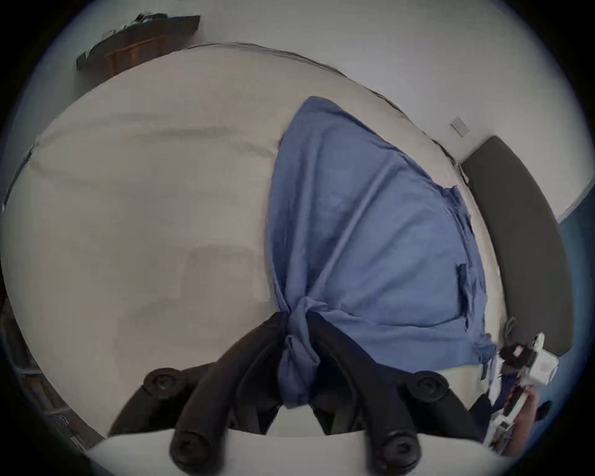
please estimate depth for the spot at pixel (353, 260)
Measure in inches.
6.6 in

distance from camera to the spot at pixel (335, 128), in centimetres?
27.1 cm

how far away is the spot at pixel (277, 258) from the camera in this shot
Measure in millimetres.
140 mm

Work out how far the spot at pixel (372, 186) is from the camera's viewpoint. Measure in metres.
0.227 m

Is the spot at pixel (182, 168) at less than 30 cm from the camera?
Yes

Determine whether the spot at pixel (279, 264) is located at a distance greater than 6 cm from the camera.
Yes

